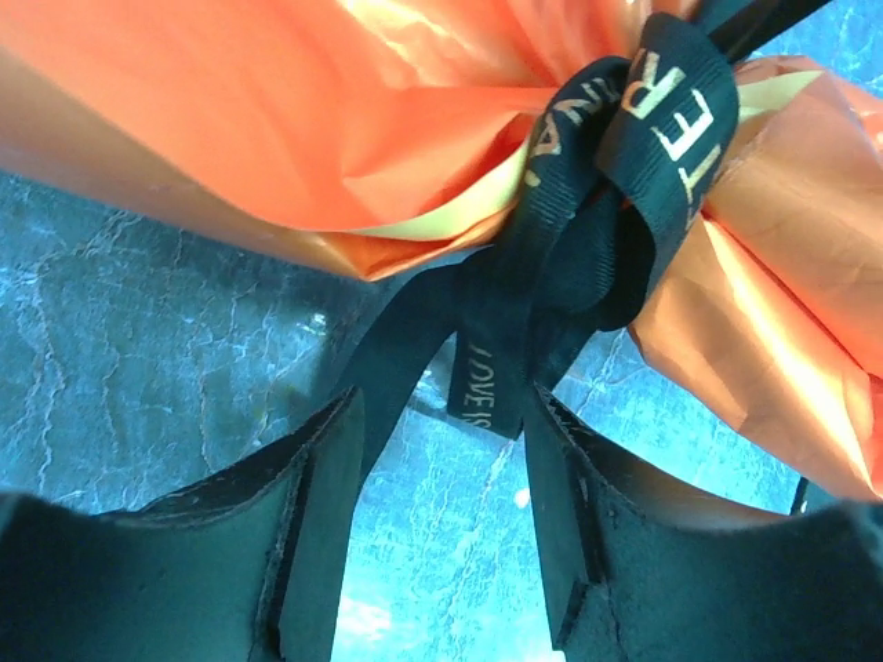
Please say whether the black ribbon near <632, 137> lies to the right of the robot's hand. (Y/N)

Y

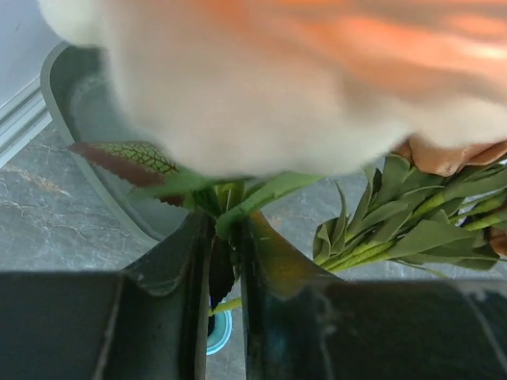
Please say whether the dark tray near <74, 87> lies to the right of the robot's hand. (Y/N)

N

